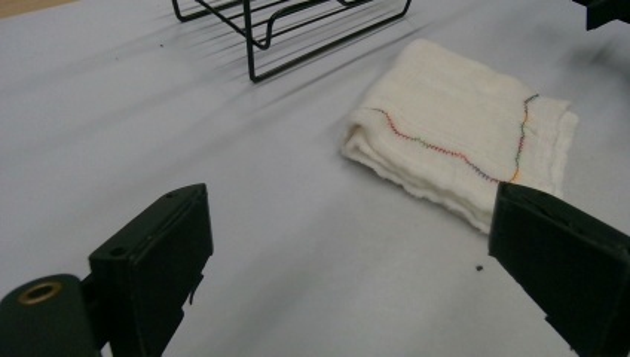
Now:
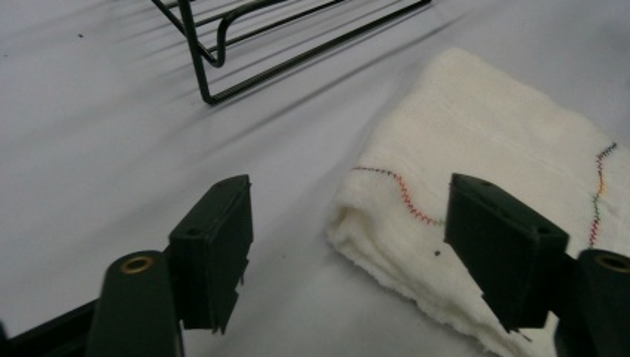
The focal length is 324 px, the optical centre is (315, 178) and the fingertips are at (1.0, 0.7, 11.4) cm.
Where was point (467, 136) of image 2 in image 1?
[431, 90]
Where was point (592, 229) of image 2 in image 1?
[519, 143]
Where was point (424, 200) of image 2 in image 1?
[403, 126]
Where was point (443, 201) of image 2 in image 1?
[416, 127]
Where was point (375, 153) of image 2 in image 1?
[369, 101]
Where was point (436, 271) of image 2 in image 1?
[414, 163]
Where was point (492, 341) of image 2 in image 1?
[453, 202]
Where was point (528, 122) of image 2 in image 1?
[475, 82]
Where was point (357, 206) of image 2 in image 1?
[360, 124]
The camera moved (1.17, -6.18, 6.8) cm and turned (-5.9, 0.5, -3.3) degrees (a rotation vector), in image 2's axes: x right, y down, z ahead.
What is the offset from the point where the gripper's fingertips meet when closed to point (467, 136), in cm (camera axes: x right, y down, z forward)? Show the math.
In image 1: (431, 90)
Lens distortion: small
Without the rotation = (431, 90) rotated by (5.9, -0.5, 3.3) degrees = (438, 60)
Shift in y = 60 - 136 = -76 px
Pixels from centre = 60 - 178 = -118 px
Depth = (focal length * move down - pixels from centre * move ahead) / shift = (324 * (-6.18) - (-118) * 6.8) / (-76) = (-2002.32 - (-802.4)) / (-76) = -1199.92 / (-76) = 15.8 cm
Right of the camera = (x - centre x) * depth / focal length = (467 - 315) * 15.8 / 324 = 7.4 cm
Down from the camera = (y - centre y) * depth / focal length = (136 - 178) * 15.8 / 324 = -2.0 cm
From the fingertips = (right, down, depth) - fingertips = (7.4, -2.0, 15.8) - (1.0, 0.7, 11.4) = (6.4, -2.7, 4.4) cm
Would the fingertips close on that exact spot? no
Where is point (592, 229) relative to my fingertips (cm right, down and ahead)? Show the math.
In image 1: (519, 143)
Lens distortion: small
Without the rotation = (519, 143) rotated by (5.9, -0.5, 3.3) degrees = (521, 121)
Shift in y = 121 - 229 = -108 px
Pixels from centre = 121 - 178 = -57 px
Depth = (focal length * move down - pixels from centre * move ahead) / shift = (324 * (-6.18) - (-57) * 6.8) / (-108) = (-2002.32 - (-387.6)) / (-108) = -1614.72 / (-108) = 15.0 cm
Right of the camera ~ 13.0 cm
Down from the camera ~ 2.4 cm
From the fingertips = (right, down, depth) - fingertips = (13.0, 2.4, 15.0) - (1.0, 0.7, 11.4) = (12.0, 1.7, 3.6) cm
Would the fingertips close on that exact spot? no
